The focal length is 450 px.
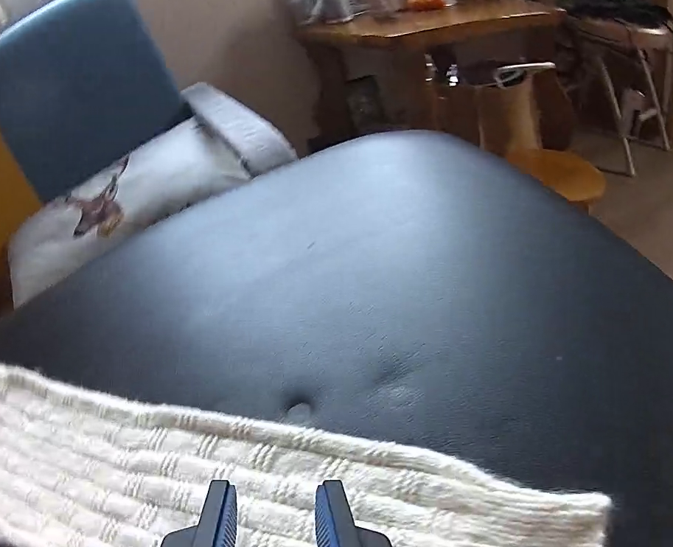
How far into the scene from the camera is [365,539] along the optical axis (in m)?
0.084

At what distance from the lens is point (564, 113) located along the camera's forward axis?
104.2cm

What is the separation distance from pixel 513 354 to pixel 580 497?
0.090m

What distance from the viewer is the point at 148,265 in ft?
1.341

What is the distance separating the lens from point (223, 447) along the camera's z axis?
0.233 meters

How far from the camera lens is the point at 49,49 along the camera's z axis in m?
0.721

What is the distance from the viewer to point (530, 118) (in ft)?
3.095

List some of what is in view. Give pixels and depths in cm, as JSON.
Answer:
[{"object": "black padded table", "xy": [431, 267], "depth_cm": 30.9}]

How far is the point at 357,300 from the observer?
0.301m

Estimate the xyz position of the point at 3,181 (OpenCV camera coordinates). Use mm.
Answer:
(-675, -233, 754)

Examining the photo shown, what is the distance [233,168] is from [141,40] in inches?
15.26

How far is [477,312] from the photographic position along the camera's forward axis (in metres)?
0.270

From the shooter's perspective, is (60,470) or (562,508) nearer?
(562,508)

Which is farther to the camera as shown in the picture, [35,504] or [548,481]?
[35,504]

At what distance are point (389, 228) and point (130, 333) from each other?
0.222 meters

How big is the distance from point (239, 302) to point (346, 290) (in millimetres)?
81

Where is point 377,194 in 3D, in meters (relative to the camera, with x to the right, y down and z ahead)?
(0.037, -0.069, 0.395)

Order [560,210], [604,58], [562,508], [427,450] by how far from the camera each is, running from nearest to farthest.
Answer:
[562,508]
[427,450]
[560,210]
[604,58]
